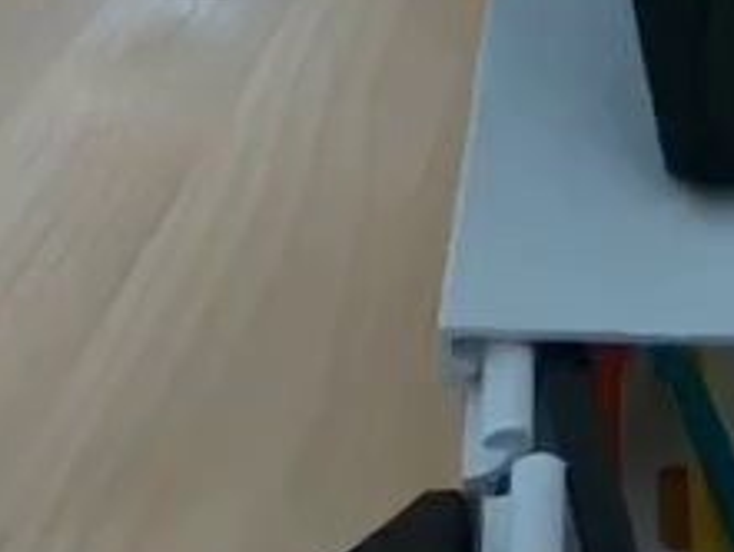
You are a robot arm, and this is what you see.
[INFO] camera-nearest of the spot at pixel 300,550 and the spot at pixel 612,254: the spot at pixel 612,254
[INFO] the white slotted strip at 702,214 depth: 109 mm
[INFO] measured distance the spot at pixel 479,251 to the white slotted strip at 702,214: 24 mm
